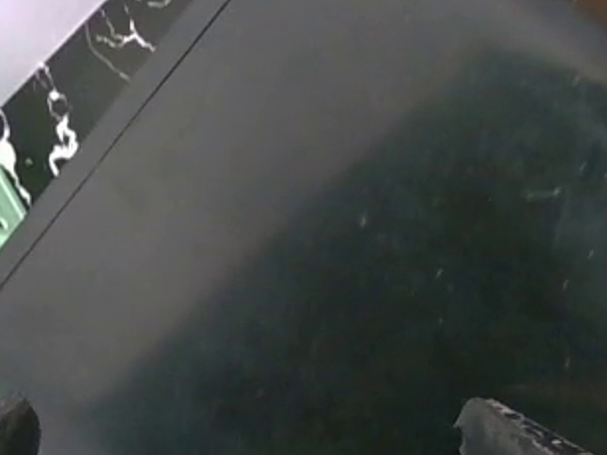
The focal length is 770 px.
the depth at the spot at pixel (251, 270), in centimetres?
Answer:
Approx. 17.9 centimetres.
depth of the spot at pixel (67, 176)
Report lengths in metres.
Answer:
Approx. 0.198 metres.
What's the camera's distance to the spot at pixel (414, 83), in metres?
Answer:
Approx. 0.173 metres.
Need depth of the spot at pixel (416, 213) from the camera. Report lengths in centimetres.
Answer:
Approx. 16.9 centimetres.
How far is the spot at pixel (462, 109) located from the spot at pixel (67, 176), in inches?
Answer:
Approx. 3.9 inches.
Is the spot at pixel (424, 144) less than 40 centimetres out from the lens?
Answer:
Yes.
